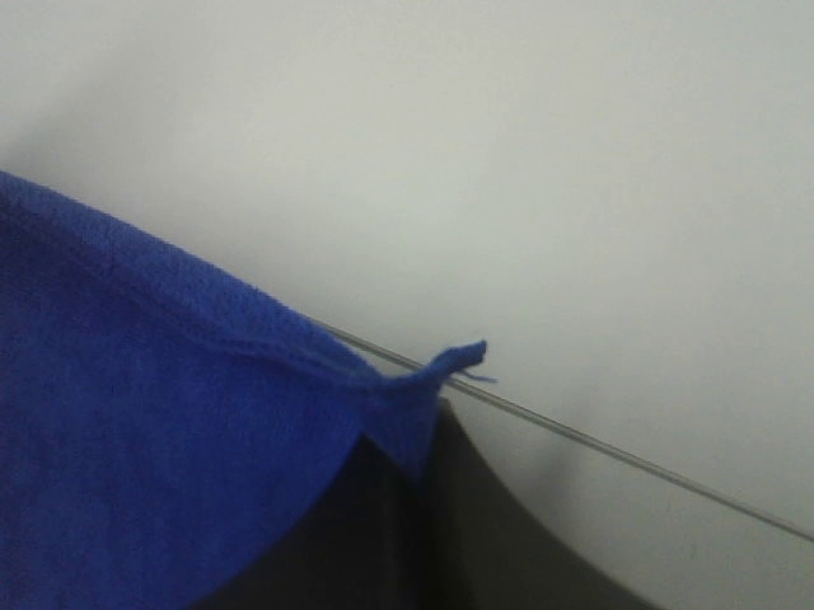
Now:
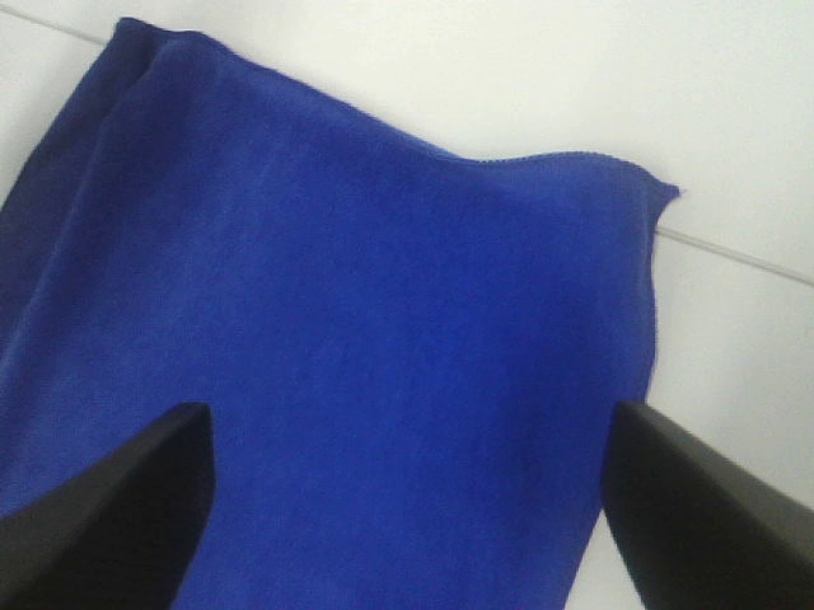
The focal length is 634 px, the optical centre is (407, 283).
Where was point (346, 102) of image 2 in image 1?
[160, 234]
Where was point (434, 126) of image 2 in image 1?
[261, 269]
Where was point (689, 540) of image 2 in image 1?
on the gripper
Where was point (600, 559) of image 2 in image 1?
out of view
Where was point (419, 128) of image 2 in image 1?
[243, 271]
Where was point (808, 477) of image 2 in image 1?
out of view
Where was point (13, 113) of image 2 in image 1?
out of view
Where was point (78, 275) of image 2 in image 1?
out of view
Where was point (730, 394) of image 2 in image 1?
out of view
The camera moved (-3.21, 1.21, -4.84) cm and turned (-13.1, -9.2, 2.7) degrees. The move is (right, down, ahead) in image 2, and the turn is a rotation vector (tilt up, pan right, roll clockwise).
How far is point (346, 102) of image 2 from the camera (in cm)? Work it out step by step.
Same point in image 1: (160, 234)
Lens distortion: small
Corrected for the turn = (160, 234) rotated by (13.1, 9.2, -2.7) degrees = (258, 98)
Shift in x = 258 - 346 = -88 px
Pixels from centre = 258 - 407 = -149 px
Depth = (focal length * move right - pixels from centre * move ahead) / shift = (634 * (-3.21) - (-149) * (-4.84)) / (-88) = (-2035.14 - 721.16) / (-88) = -2756.3 / (-88) = 31.3 cm
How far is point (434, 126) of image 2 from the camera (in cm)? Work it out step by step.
Same point in image 1: (261, 269)
Lens distortion: small
Corrected for the turn = (261, 269) rotated by (13.1, 9.2, -2.7) degrees = (359, 127)
Shift in x = 359 - 434 = -75 px
Pixels from centre = 359 - 407 = -48 px
Depth = (focal length * move right - pixels from centre * move ahead) / shift = (634 * (-3.21) - (-48) * (-4.84)) / (-75) = (-2035.14 - 232.32) / (-75) = -2267.46 / (-75) = 30.2 cm
